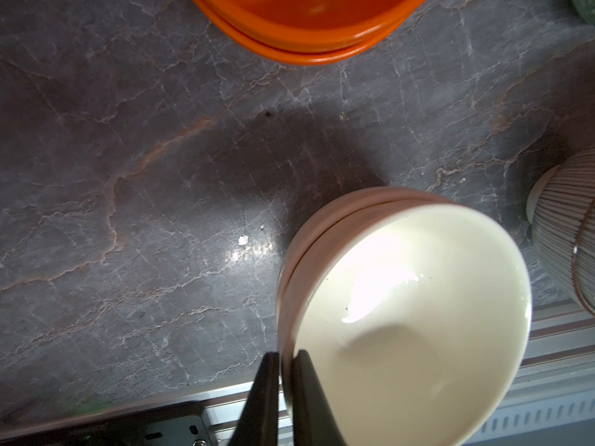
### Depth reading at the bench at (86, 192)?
6.1 inches

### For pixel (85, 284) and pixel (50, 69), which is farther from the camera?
pixel (85, 284)

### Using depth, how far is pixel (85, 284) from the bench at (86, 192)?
2.6 inches

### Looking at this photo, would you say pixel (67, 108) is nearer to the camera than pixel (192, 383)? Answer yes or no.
yes

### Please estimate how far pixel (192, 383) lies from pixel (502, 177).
11.2 inches

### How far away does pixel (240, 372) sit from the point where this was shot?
8.4 inches

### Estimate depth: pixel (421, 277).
5.7 inches

